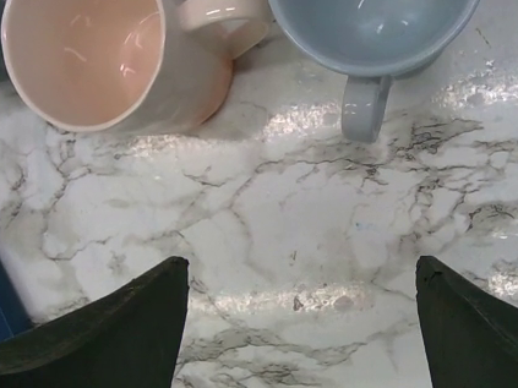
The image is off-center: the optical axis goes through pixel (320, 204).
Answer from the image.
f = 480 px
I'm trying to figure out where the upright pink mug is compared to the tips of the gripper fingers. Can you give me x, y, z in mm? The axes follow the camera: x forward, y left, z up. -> (114, 124, 115)
